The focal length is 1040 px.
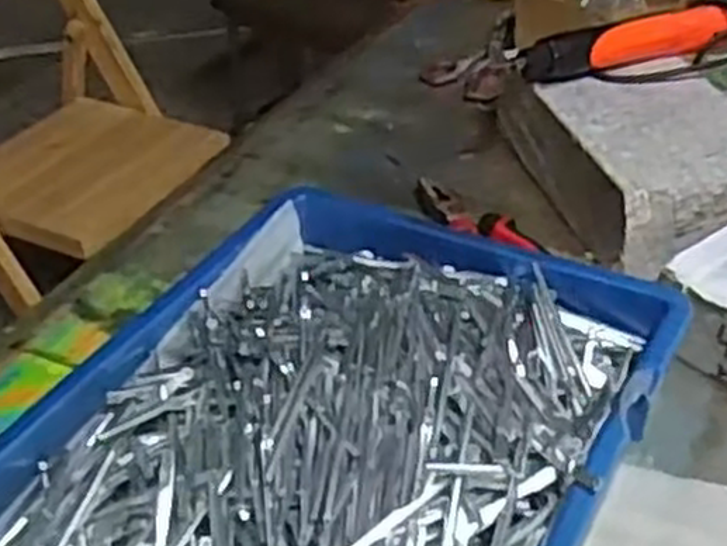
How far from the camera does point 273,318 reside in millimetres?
600

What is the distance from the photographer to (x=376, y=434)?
1.729 feet

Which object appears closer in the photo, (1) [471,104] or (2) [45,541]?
(2) [45,541]

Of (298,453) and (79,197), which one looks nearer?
(298,453)

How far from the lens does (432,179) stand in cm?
83.9

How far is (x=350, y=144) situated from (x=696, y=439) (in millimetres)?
407

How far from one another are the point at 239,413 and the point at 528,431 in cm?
14.8

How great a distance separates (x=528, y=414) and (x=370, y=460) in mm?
87

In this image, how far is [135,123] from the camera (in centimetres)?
134.3

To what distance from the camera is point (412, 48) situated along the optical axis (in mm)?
1019

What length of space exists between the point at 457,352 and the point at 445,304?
0.041m

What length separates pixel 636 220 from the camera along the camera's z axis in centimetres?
69.2

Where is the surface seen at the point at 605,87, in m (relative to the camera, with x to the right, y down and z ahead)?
(0.188, -0.144, 0.799)

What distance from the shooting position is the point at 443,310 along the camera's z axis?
0.596m

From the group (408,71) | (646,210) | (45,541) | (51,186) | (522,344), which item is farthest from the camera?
(51,186)

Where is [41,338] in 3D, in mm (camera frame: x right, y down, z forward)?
(-214, 44, 708)

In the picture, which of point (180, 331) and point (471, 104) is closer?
point (180, 331)

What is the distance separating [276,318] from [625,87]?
0.363 m

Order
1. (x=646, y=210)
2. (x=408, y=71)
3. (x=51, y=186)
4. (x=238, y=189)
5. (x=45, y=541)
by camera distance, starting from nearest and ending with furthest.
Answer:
(x=45, y=541)
(x=646, y=210)
(x=238, y=189)
(x=408, y=71)
(x=51, y=186)

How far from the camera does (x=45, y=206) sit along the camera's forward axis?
4.102 ft

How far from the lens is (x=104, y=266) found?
0.779 metres

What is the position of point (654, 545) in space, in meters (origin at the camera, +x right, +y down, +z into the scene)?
(0.153, 0.143, 0.539)

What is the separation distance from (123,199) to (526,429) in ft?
2.824
